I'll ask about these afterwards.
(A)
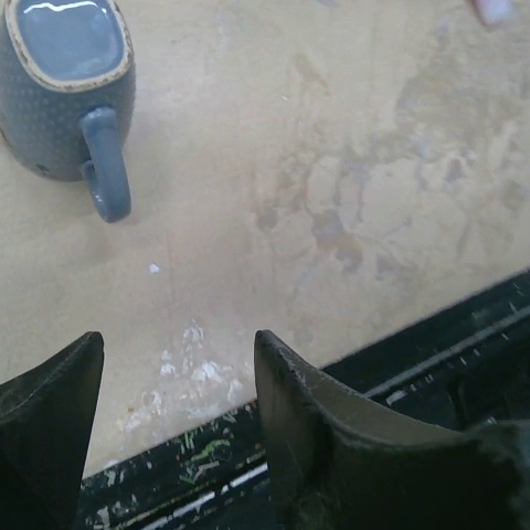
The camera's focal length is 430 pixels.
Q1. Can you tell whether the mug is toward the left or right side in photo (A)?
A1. Left.

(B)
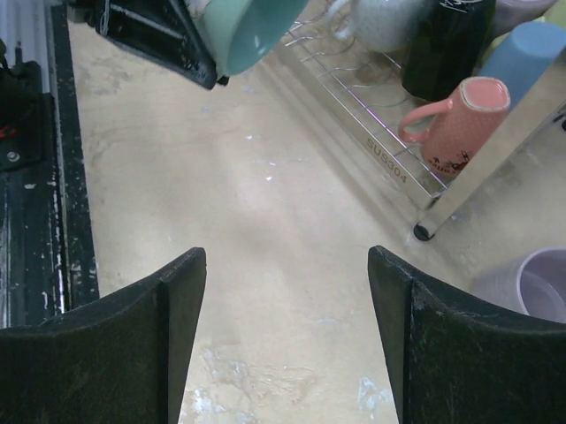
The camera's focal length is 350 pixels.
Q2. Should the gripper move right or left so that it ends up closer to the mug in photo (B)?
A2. Right.

